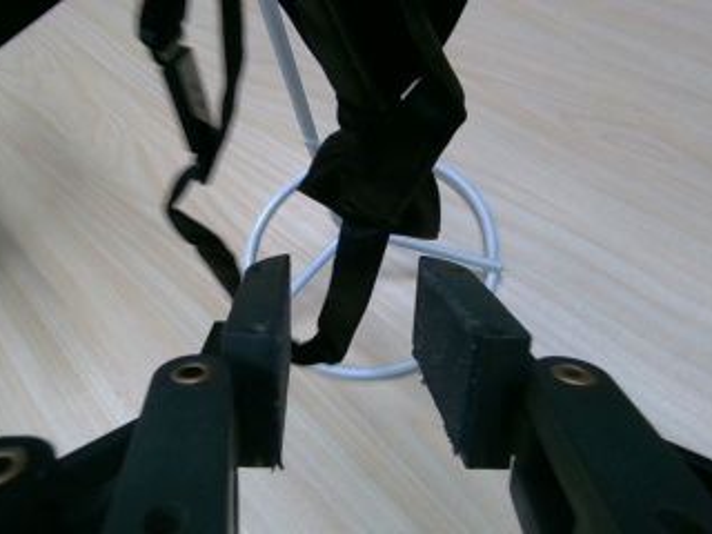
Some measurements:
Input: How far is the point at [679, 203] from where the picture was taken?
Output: roughly 25.3 cm
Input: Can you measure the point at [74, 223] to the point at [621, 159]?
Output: roughly 33.5 cm
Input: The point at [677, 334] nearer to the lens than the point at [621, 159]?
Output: yes
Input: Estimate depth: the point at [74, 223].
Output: roughly 31.2 cm
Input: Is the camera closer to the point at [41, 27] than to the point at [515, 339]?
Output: no
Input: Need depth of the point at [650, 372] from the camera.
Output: roughly 21.9 cm
